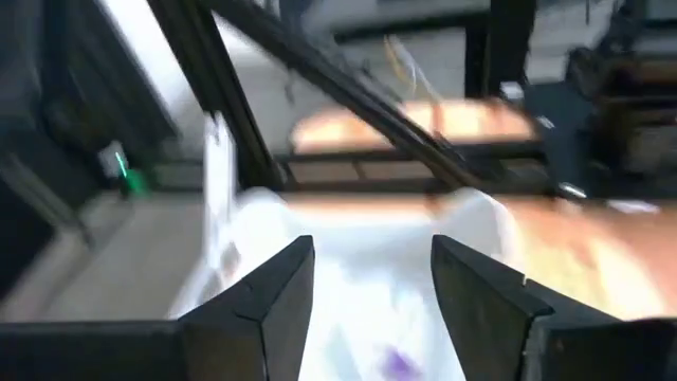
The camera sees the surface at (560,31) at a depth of two hundred forty-two centimetres.
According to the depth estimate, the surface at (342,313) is twenty-seven centimetres from the camera.
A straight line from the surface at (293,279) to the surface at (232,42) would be twenty-seven centimetres long.
